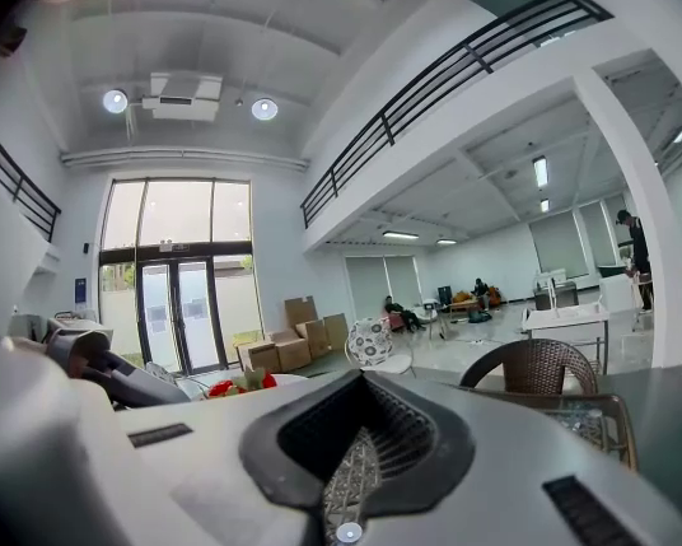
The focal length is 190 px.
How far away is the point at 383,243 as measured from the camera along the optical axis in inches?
215.41

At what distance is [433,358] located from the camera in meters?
2.68

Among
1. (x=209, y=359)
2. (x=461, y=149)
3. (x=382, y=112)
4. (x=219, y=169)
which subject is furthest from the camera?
(x=219, y=169)

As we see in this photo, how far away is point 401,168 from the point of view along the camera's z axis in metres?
1.95

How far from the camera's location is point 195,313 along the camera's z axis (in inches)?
134.05

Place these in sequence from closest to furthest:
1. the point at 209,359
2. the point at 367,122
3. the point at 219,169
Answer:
the point at 367,122 < the point at 209,359 < the point at 219,169

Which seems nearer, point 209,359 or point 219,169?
point 209,359

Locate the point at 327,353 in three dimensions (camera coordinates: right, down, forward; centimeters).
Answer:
(-28.8, 158.7, 367.2)

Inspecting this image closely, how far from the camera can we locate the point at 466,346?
264.3 centimetres

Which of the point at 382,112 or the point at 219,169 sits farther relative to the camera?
the point at 219,169

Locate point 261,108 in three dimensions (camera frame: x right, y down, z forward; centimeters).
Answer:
(-157.7, -304.7, 291.3)

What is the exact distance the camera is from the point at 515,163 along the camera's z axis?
67.01 inches

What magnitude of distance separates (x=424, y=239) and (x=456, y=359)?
3.88m

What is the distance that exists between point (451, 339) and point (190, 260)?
5.46 m

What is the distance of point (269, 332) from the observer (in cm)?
363.7

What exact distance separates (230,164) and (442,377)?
5.56 meters

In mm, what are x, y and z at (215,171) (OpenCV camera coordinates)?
(-2862, -2258, 3746)

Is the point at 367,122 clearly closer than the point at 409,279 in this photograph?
Yes

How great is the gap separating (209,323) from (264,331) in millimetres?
1132

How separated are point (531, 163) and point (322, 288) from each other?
4.68 m

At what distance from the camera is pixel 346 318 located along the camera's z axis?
4700 millimetres

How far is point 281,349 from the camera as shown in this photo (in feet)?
9.46

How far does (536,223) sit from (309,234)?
19.808 feet
